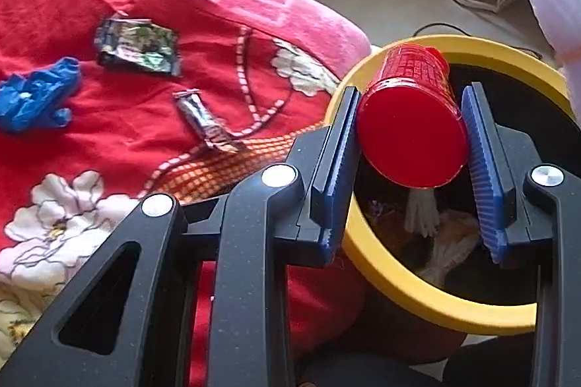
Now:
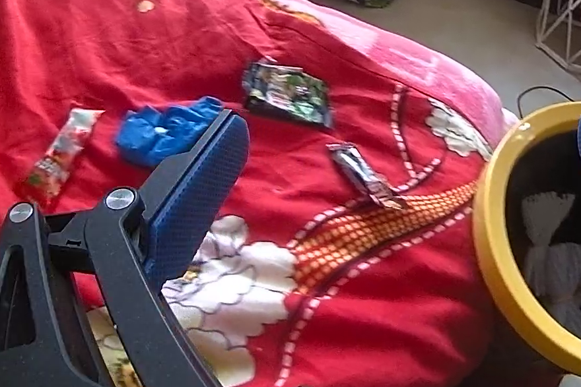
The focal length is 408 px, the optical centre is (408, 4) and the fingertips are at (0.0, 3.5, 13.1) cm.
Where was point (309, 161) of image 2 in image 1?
[157, 111]
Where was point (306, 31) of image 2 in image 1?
out of view
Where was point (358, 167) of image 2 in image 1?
[197, 113]
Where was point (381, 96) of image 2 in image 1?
[227, 40]
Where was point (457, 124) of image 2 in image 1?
[303, 64]
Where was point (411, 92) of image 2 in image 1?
[256, 34]
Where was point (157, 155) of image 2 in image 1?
[20, 119]
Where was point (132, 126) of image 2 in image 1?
[2, 94]
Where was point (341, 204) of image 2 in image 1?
[185, 152]
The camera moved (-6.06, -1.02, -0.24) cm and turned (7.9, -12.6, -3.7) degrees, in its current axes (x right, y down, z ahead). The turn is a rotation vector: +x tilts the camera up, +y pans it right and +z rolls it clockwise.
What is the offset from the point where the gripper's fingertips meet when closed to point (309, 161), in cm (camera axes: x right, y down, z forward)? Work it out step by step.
In image 1: (157, 111)
Lens distortion: too large to triangulate
Estimated depth ≈ 27.7 cm
Right of the camera ≈ -7.3 cm
Down from the camera ≈ 11.6 cm
Offset = (right, down, depth) - fingertips = (-7.3, 11.6, 27.7) - (0.0, 3.5, 13.1) = (-7.3, 8.1, 14.6) cm
Would closing now pinch that exact spot? no
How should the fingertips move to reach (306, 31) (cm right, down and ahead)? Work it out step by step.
In image 1: out of view, so can't triangulate
Estimated depth ≈ 35.9 cm
Right of the camera ≈ -9.2 cm
Down from the camera ≈ 2.5 cm
Offset = (right, down, depth) - fingertips = (-9.2, 2.5, 35.9) - (0.0, 3.5, 13.1) = (-9.2, -1.0, 22.8) cm
Would closing now pinch that exact spot? no
